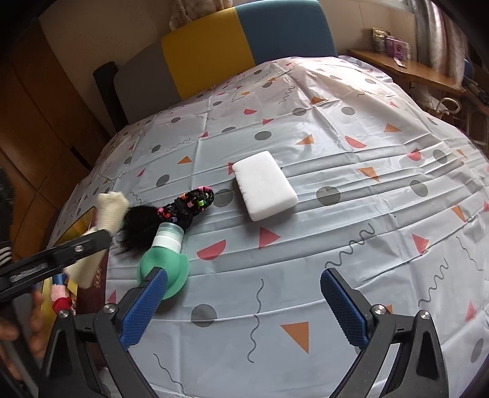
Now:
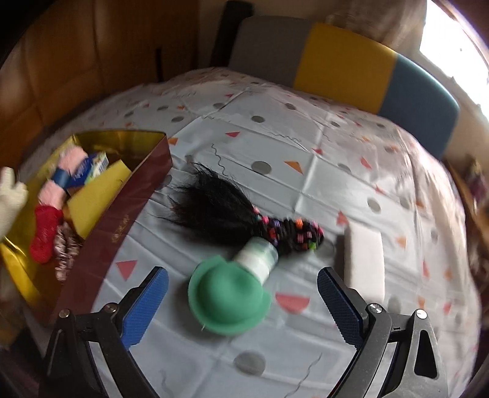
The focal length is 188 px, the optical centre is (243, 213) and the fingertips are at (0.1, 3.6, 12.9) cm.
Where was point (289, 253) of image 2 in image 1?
[191, 219]
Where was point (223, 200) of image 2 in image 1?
[137, 219]
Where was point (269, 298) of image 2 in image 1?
[186, 257]
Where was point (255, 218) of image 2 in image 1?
[157, 214]
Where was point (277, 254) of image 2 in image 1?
[179, 225]
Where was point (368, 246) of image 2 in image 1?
[255, 170]
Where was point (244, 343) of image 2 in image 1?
[192, 301]
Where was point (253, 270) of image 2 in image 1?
[161, 245]
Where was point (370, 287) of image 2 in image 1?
[272, 198]
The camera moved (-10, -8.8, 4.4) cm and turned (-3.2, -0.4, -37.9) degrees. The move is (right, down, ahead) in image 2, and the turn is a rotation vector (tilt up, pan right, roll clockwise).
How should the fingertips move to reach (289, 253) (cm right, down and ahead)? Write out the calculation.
In image 1: (191, 219)
Lens distortion: small
With the camera's turn undone = (191, 219) rotated by (3.2, 0.4, 37.9) degrees = (203, 176)
Shift in x = 203 - 289 = -86 px
Pixels from centre = 203 - 243 = -40 px
Depth = (focal length * move right - pixels from centre * move ahead) / shift = (188 * (-10) - (-40) * 4.4) / (-86) = (-1880 - (-176)) / (-86) = -1704 / (-86) = 19.8 cm
Right of the camera ≈ 5.1 cm
Down from the camera ≈ 4.3 cm
Offset = (right, down, depth) - fingertips = (5.1, 4.3, 19.8) - (0.1, 3.6, 12.9) = (5.0, 0.7, 6.9) cm
Would closing now pinch that exact spot? no
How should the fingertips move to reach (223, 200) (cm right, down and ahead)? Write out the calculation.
In image 1: (137, 219)
Lens distortion: too large to triangulate
Depth by eye ≈ 20.8 cm
Right of the camera = (x - centre x) * depth / focal length = (223 - 243) * 20.8 / 188 = -2.2 cm
Down from the camera = (y - centre y) * depth / focal length = (200 - 213) * 20.8 / 188 = -1.4 cm
Offset = (right, down, depth) - fingertips = (-2.2, -1.4, 20.8) - (0.1, 3.6, 12.9) = (-2.3, -5.0, 7.9) cm
Would closing now pinch that exact spot? no
